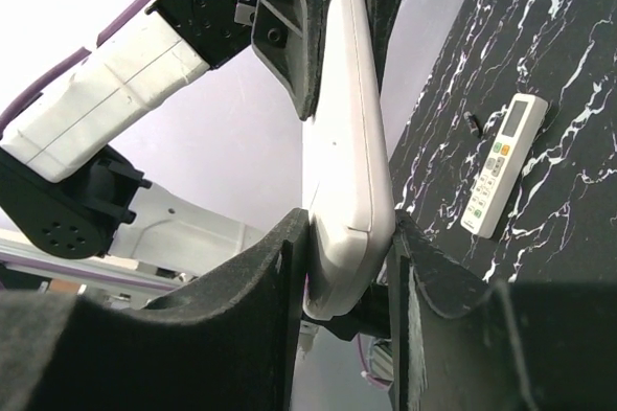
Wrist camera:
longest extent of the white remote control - 14.7 cm
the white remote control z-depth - 45.2 cm
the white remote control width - 3.6 cm
